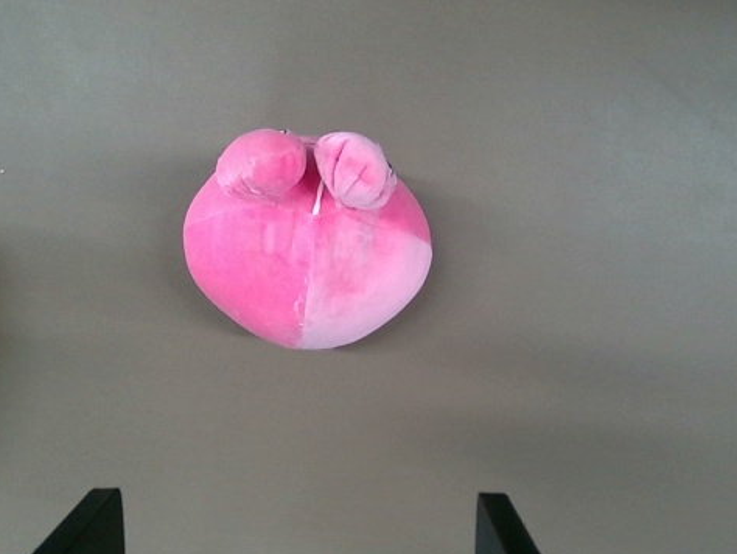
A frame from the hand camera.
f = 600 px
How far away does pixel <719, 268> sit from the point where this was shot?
547 millimetres.
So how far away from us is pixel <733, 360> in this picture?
560 millimetres.
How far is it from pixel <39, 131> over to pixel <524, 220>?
428 millimetres.
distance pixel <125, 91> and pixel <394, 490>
433 millimetres.
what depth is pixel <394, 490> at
566 millimetres.
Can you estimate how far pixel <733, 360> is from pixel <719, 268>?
88 millimetres.
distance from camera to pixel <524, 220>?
535 millimetres.
